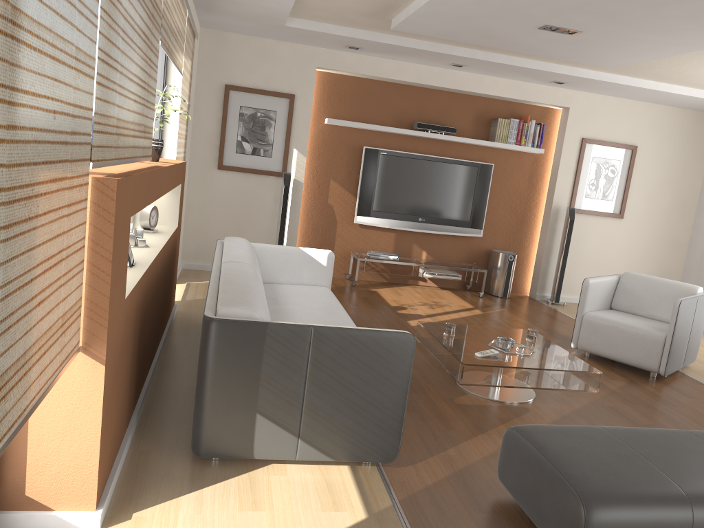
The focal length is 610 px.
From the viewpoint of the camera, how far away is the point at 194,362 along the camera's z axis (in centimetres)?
382

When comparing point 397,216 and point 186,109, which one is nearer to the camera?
point 186,109

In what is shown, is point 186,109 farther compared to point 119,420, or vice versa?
point 186,109

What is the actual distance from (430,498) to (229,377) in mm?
987

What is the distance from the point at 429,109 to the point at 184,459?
541 centimetres

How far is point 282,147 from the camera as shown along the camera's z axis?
6585 mm

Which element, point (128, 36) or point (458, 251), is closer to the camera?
point (128, 36)

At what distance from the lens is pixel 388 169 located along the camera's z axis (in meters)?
7.02

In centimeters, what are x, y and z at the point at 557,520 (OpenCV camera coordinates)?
(74, 93, 221)

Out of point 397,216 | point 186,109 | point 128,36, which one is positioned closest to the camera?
point 128,36

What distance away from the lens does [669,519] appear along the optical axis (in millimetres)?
2123

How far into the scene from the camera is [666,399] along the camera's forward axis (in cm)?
428

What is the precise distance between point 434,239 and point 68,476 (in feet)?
18.9

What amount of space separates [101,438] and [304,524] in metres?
0.80

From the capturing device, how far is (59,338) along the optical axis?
172cm

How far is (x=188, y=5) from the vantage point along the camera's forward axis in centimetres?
435

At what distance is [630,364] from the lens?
15.8 feet

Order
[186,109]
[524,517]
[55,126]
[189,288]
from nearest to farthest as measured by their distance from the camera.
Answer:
[55,126], [524,517], [186,109], [189,288]

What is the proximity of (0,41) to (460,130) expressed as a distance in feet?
21.3

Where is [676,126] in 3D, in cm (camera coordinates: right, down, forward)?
(396, -167, 743)

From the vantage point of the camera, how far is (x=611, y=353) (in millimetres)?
4897

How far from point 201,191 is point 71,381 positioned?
15.5 feet

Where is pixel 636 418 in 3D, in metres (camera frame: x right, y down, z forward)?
(1.79, 0.97, 3.84)
